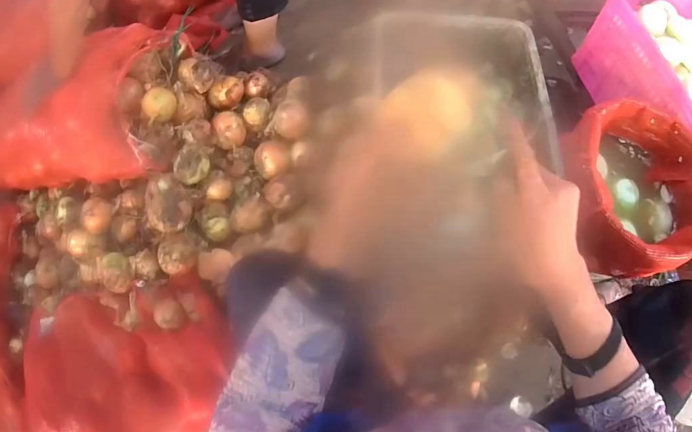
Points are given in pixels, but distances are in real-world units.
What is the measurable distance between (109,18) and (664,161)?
4.920 ft

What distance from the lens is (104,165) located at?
760mm

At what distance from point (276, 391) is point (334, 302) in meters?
0.11

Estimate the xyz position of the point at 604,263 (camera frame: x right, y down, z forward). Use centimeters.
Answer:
(46.9, 8.7, 64.6)

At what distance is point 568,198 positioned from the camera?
0.35 meters

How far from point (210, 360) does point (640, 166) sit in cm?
92.0

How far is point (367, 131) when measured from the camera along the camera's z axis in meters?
0.86

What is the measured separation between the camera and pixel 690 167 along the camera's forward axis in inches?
23.12

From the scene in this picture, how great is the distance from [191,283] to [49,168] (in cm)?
46.2

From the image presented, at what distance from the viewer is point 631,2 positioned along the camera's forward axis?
66.1 centimetres

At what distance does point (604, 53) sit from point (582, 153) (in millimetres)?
386

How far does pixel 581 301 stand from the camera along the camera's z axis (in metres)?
0.34

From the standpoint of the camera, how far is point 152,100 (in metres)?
0.80

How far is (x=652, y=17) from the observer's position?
25.79 inches

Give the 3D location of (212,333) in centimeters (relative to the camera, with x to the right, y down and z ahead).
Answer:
(-25.5, 21.8, 72.5)

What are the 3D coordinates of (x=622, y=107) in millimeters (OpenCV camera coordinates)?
(487, -199, 599)

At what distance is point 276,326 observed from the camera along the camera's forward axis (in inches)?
15.41
